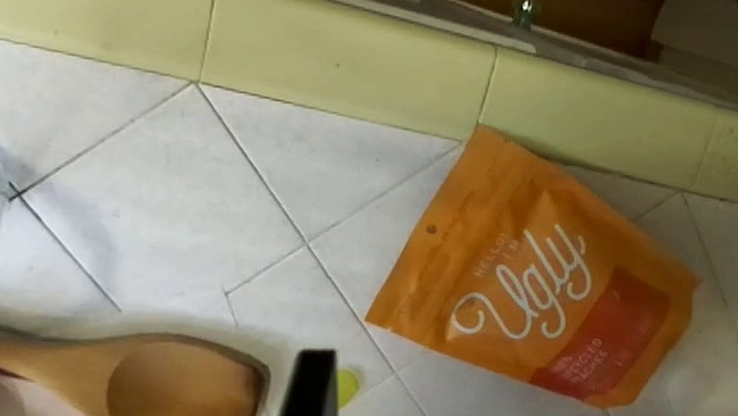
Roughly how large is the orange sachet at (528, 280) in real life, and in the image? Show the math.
True span ≈ 17.6 cm
Endpoints: (420, 220), (664, 357)
Apparent span = √((664 - 420)² + (357 - 220)²) = 280 px
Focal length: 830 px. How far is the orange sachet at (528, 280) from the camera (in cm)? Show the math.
Distance from the camera = focal length × true span / apparent span = 830 × 17.6 / 280 = 52.2 cm
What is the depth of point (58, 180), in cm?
43.0
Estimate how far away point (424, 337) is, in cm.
51.6
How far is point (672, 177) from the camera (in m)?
0.521
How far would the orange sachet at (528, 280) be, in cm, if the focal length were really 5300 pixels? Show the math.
Distance from the camera = focal length × true span / apparent span = 5300 × 17.6 / 280 = 333.1 cm
